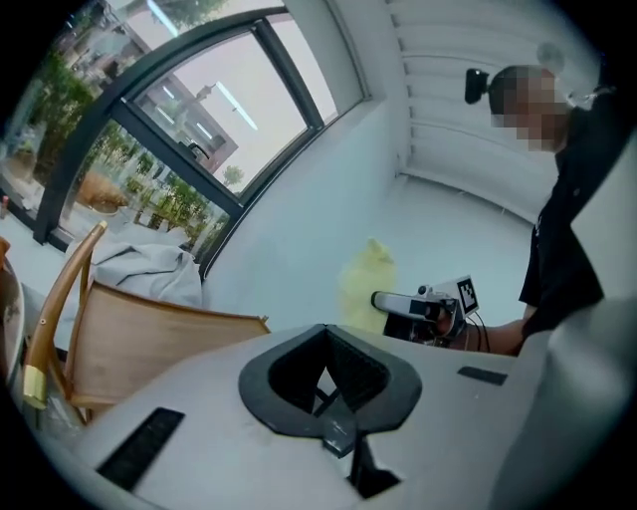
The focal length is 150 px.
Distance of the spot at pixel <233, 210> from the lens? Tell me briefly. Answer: Close to 77.8 centimetres.
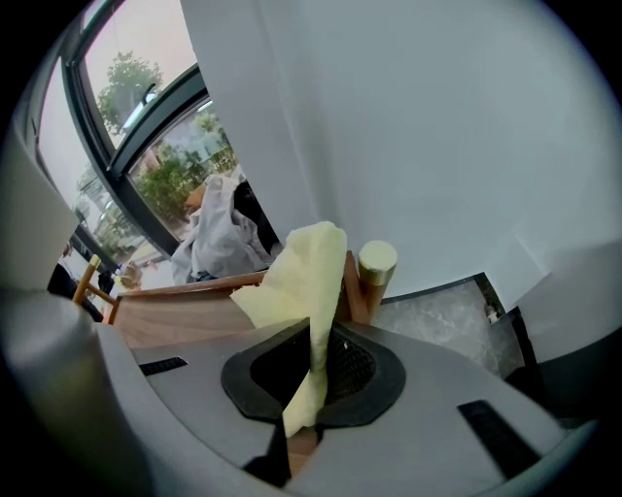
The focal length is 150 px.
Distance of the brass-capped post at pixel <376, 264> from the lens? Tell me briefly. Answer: Close to 8.4 centimetres.
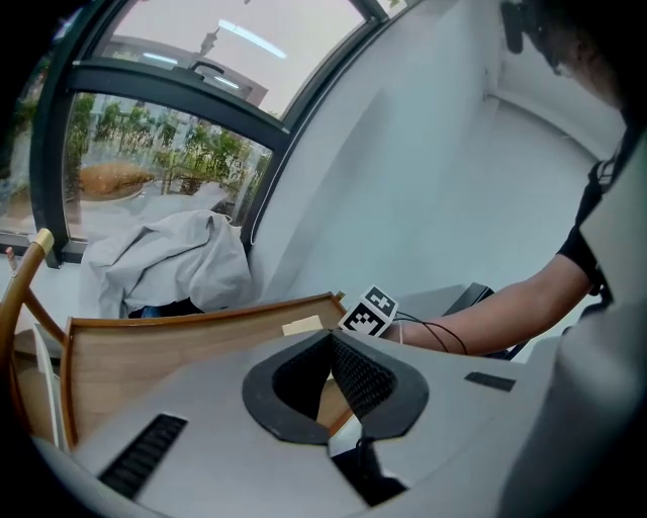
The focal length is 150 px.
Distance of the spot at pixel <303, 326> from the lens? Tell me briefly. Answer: Close to 32.3 centimetres.
